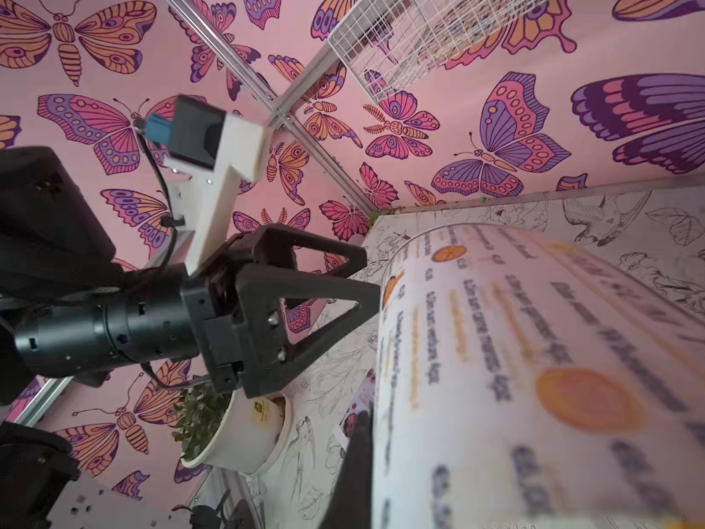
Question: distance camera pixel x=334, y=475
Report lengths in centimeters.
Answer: 51.0 cm.

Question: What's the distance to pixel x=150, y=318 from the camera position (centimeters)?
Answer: 17.7 cm.

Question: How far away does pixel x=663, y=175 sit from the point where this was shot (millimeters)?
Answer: 396 mm.

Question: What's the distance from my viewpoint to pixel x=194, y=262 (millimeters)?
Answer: 171 mm.

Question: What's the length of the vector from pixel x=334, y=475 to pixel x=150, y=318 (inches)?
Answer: 18.0 in.

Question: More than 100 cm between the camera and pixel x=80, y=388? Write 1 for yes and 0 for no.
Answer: 0

